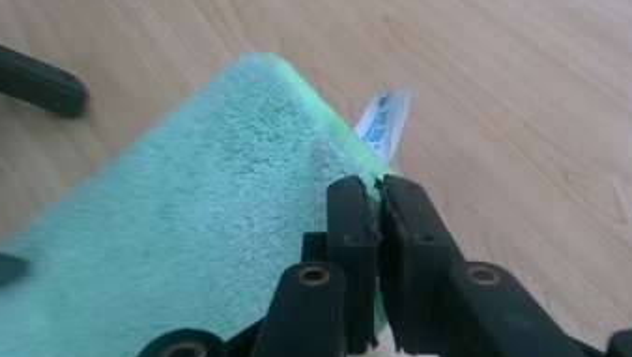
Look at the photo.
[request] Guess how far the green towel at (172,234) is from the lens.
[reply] 16.7 cm.
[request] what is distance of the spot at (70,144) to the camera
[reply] 20.0 cm.
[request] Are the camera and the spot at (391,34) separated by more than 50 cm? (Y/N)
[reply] N.
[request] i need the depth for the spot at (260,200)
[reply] 16.7 cm.
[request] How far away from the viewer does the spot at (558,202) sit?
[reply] 17.0 cm.
